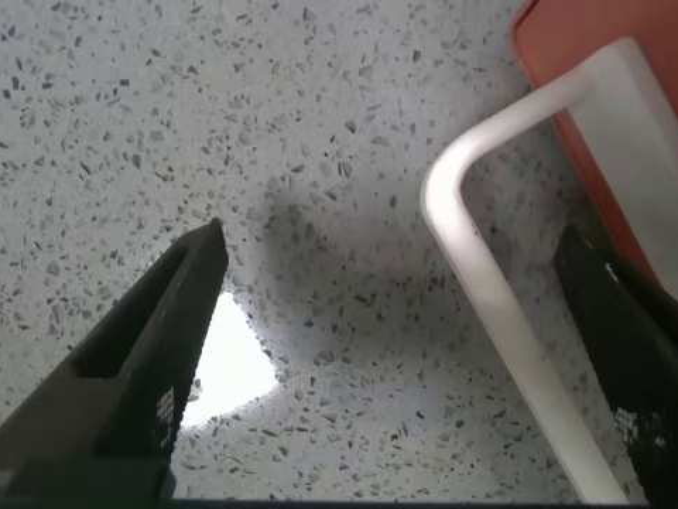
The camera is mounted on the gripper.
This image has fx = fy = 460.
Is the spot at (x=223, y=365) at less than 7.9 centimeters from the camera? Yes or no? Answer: No.
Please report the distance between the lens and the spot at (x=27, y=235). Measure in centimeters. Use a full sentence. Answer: The spot at (x=27, y=235) appears at a camera distance of 16.1 centimeters.
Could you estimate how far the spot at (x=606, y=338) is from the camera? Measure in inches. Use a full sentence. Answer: From the viewpoint of this photo, the spot at (x=606, y=338) is 3.9 inches away.
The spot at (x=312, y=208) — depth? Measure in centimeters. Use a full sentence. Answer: The spot at (x=312, y=208) has a depth from the camera of 15.6 centimeters.
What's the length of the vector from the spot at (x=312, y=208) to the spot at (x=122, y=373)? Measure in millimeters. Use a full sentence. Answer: As the crow flies, the spot at (x=312, y=208) to the spot at (x=122, y=373) is 89 millimeters.
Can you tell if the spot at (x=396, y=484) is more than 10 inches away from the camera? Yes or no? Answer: No.
